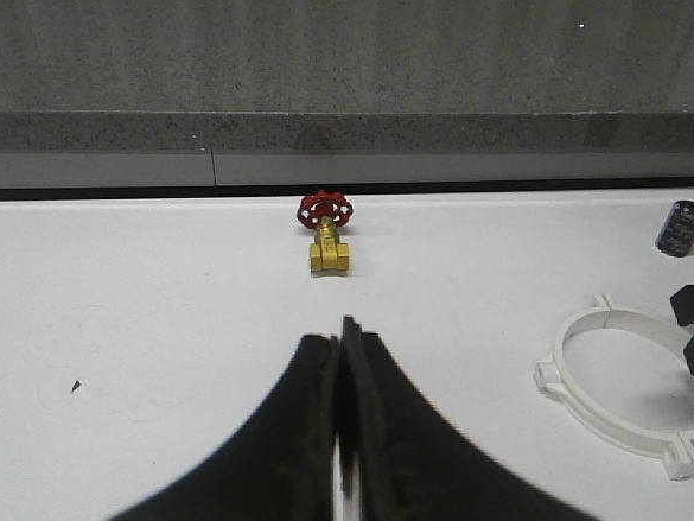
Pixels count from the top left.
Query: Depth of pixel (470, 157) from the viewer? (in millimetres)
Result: 598 millimetres.
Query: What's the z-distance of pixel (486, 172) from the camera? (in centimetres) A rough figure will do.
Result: 61 centimetres.
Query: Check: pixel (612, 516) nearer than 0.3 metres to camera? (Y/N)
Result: N.
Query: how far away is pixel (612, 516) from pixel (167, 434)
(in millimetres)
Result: 281 millimetres.
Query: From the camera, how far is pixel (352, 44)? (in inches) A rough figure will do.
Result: 26 inches.
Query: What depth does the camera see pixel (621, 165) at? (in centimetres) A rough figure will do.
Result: 62 centimetres.
